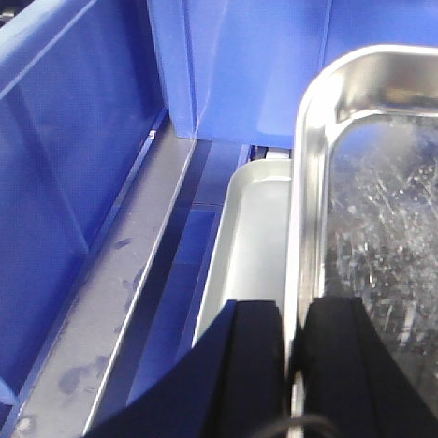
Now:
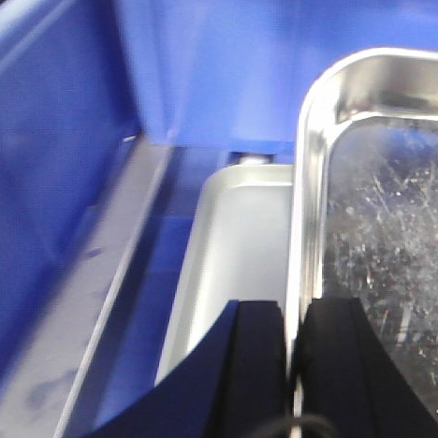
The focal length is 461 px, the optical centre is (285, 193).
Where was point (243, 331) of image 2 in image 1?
on the gripper
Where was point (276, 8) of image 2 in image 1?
[298, 4]
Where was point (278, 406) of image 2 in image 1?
on the gripper
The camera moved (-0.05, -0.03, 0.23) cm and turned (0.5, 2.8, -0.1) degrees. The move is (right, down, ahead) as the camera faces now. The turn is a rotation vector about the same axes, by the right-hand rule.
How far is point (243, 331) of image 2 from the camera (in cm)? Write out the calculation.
In image 1: it moves with the camera, so can't triangulate
Depth by eye ~ 9.7 cm
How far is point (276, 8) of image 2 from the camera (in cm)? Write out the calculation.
In image 1: (298, 4)
Lens distortion: small
Without the rotation = (298, 4) rotated by (-0.5, -2.8, 0.1) degrees = (276, 9)
Parallax in y = 9 - 8 = 1 px, too small to triangulate
Depth by eye ~ 31.7 cm
